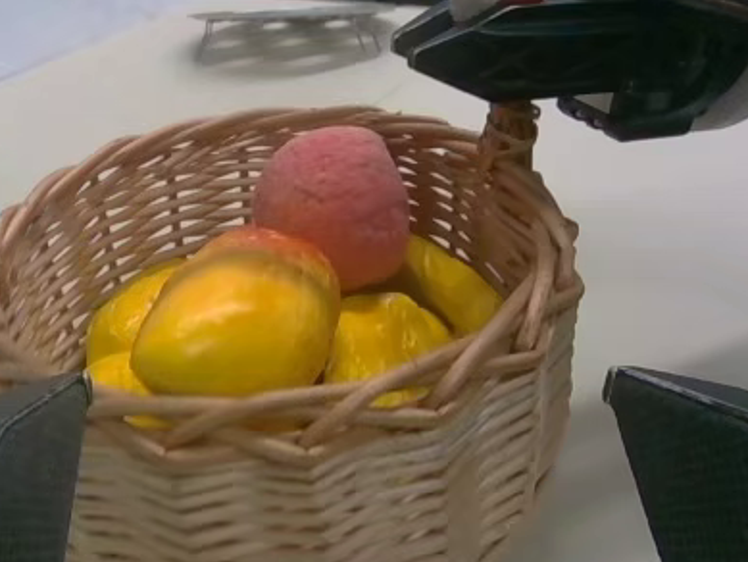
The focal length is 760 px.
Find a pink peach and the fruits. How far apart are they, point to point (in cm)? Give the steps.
Pink peach: at (333, 201), depth ≈ 25.9 cm
Fruits: at (264, 310), depth ≈ 21.5 cm
Offset across the image ≈ 4.6 cm
Depth offset = 25.9 - 21.5 = 4.4 cm
Straight-line distance = √(offset across the image² + depth offset²) = √(4.6² + 4.4²) = 6.4 cm
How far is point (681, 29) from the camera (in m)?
0.214
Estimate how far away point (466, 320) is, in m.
0.269
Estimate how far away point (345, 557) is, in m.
0.190
